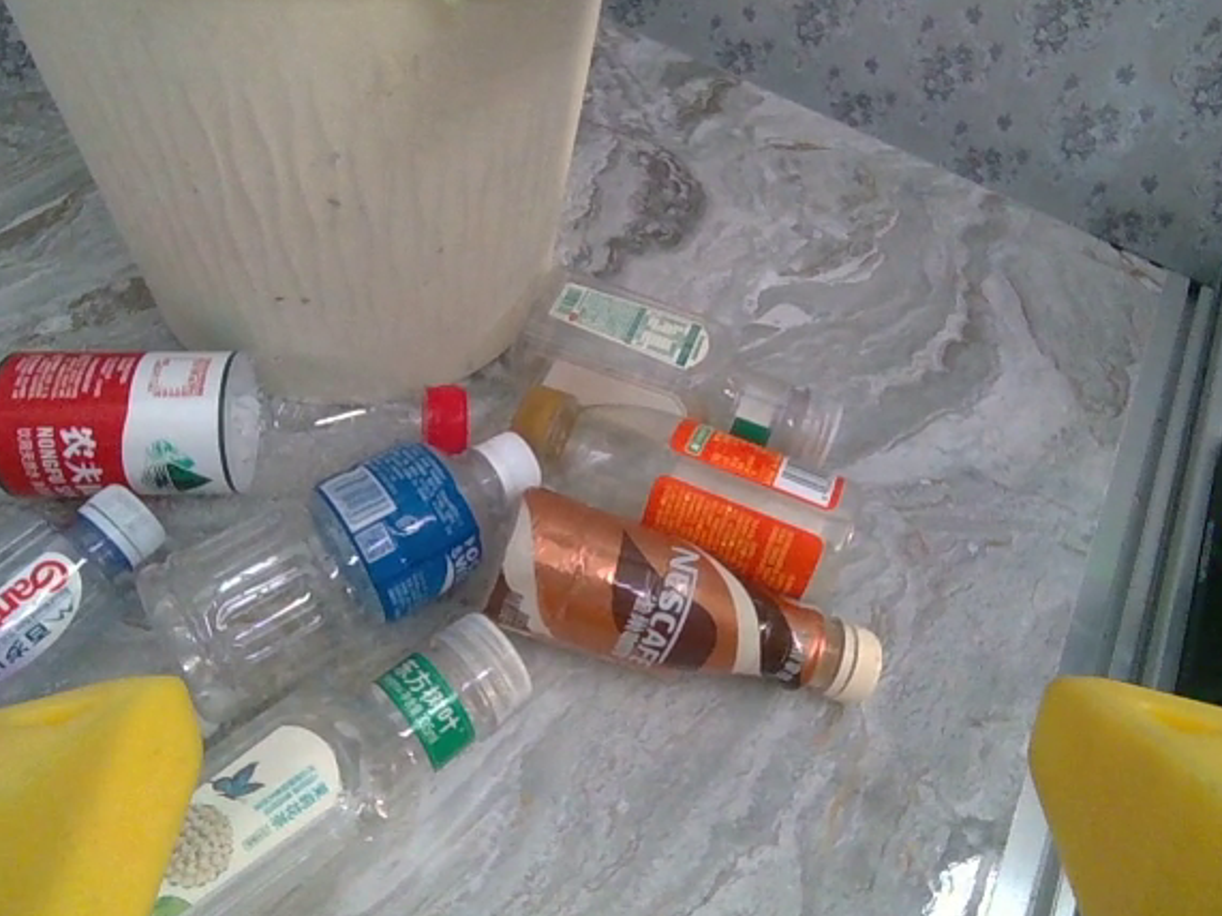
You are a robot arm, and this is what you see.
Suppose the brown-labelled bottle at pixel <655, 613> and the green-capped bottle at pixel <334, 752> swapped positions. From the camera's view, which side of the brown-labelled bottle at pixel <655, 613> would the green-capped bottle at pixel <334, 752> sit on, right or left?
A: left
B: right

B

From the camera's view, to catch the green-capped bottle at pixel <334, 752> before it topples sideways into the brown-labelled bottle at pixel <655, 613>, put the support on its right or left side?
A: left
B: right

B

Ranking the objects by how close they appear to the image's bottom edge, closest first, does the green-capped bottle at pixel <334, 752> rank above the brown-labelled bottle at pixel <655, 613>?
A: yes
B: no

A

